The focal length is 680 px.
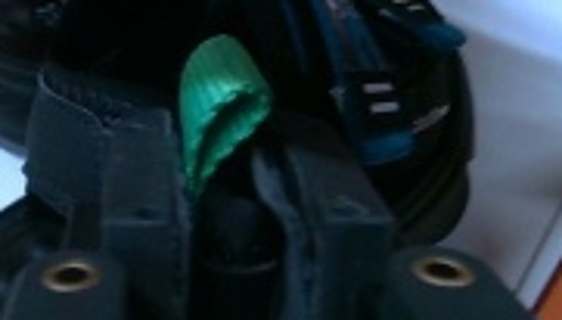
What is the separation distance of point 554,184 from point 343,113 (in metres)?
0.123

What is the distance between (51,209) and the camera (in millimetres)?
129

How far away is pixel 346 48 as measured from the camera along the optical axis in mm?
117

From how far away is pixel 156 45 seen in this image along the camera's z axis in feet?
0.485

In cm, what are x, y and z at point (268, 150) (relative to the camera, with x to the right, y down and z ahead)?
(-0.2, -0.1, 9.5)

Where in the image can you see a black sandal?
[377,79]

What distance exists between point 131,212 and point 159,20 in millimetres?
83

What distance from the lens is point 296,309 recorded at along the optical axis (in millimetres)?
81

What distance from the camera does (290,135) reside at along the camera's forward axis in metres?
0.094

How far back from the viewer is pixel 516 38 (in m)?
0.264

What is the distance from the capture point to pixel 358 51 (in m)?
0.122

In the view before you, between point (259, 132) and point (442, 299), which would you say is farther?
point (259, 132)

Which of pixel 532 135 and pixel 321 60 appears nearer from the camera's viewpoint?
pixel 321 60

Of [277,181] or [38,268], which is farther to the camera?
[277,181]

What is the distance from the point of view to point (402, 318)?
6.7cm

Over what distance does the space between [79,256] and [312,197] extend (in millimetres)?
27

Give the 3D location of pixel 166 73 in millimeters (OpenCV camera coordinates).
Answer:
(-25, -19, 145)
